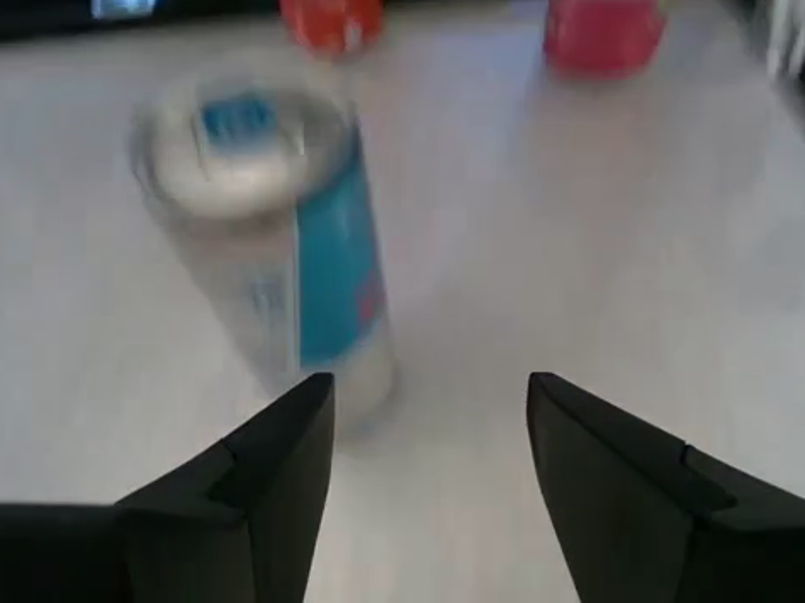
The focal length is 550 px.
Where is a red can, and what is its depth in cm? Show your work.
Pixel: (330, 17)
Opposite edges: (286, 23), (381, 23)
Size in pixels = 381 − 286 = 95 px
True size ≈ 6.3 cm
Depth = focal length × true size ÷ size in pixels = 550 × 6.3 ÷ 95 = 36.5 cm
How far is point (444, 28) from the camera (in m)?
0.384
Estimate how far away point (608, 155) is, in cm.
29.7
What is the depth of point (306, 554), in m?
0.085
